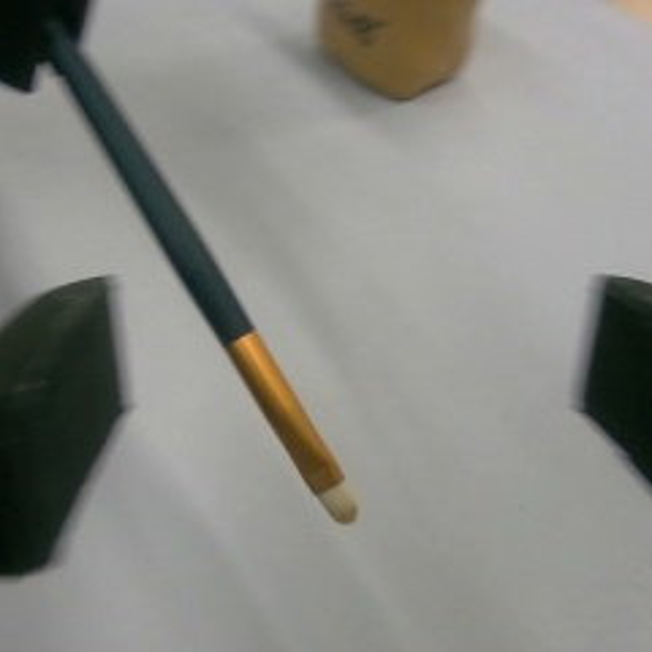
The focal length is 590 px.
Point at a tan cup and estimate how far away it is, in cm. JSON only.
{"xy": [397, 42], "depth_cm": 28.7}
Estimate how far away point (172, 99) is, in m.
0.303
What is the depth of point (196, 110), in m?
0.299
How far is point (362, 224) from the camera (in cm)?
25.8
